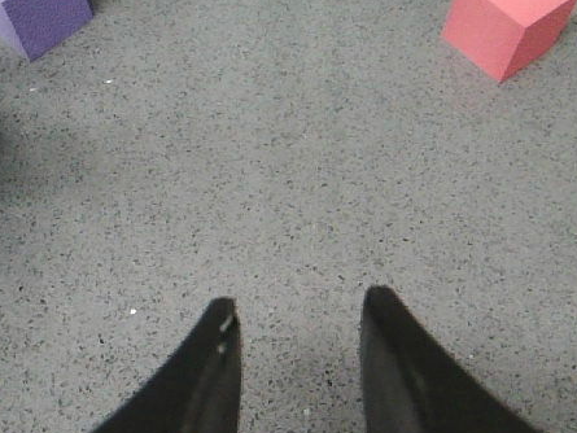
1. So is the spot at pixel (131, 284) further from the camera than 70 cm, would you say?
1: No 2: Yes
1
2. Compute the depth of the spot at pixel (263, 381) in camera coordinates.
1: 67.1 cm 2: 36.8 cm 3: 20.2 cm 4: 11.1 cm
2
3. How far into the scene is the spot at pixel (409, 93), counting from the camera?
1: 15.6 cm 2: 26.9 cm 3: 46.6 cm
3
4. Where along the depth axis is the spot at pixel (335, 117), counting from the camera?
1: 31.6 cm 2: 45.4 cm
2
5. Give the depth of the spot at pixel (538, 169) relative to the camera.
1: 43.8 cm 2: 9.7 cm 3: 20.6 cm 4: 92.9 cm
1
